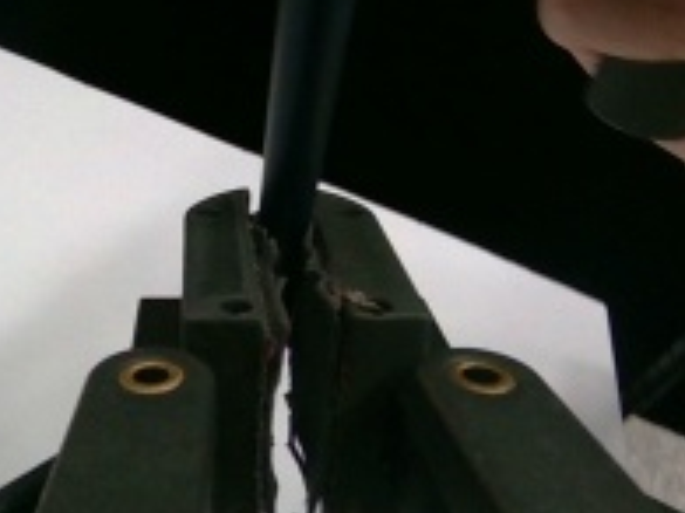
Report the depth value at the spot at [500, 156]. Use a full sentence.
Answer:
From where the picture was taken, the spot at [500, 156] is about 1.079 meters away.
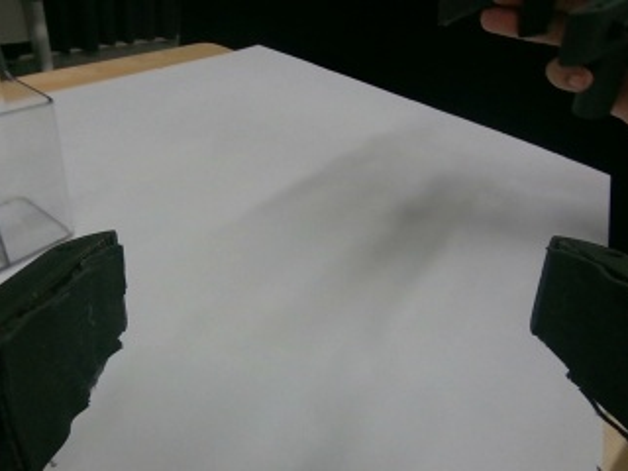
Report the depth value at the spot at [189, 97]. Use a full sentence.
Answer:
From where the picture was taken, the spot at [189, 97] is about 0.454 meters away.
